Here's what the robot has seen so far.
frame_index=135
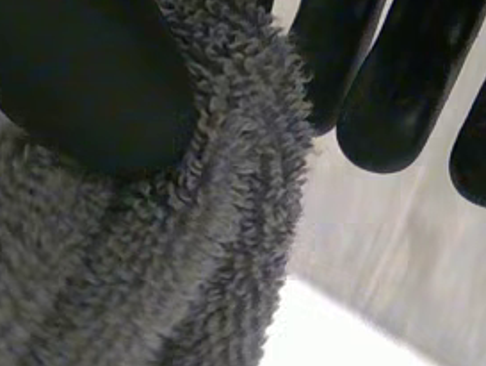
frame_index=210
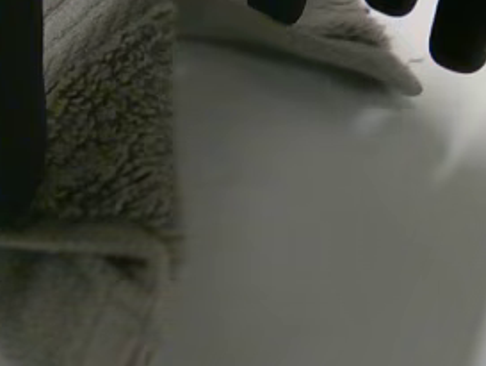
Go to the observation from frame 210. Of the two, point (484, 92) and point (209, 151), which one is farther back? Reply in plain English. Of point (484, 92) and point (209, 151), the one with the larger depth is point (484, 92).
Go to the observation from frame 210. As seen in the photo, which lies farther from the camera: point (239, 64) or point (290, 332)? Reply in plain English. Between point (239, 64) and point (290, 332), the more distant from the lens is point (239, 64).
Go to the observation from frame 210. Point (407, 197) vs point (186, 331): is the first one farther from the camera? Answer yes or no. Yes.
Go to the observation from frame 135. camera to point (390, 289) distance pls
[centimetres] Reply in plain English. Measured from the camera, point (390, 289) is 68.4 centimetres away.
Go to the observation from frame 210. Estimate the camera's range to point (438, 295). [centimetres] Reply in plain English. In camera coordinates, point (438, 295) has a depth of 31.1 centimetres.
